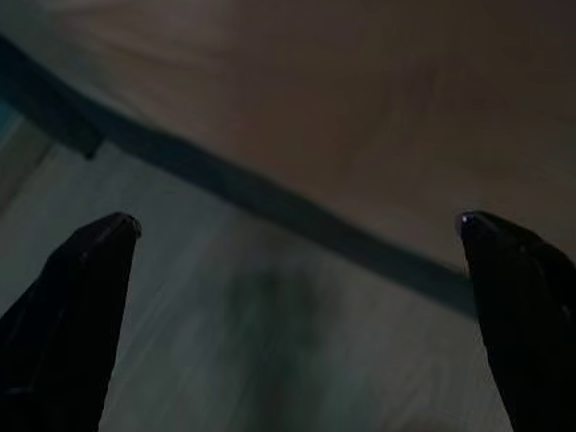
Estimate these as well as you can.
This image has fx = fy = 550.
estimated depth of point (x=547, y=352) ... 0.082m
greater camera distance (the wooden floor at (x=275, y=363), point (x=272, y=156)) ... The wooden floor at (x=275, y=363)
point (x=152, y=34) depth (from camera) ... 0.230m
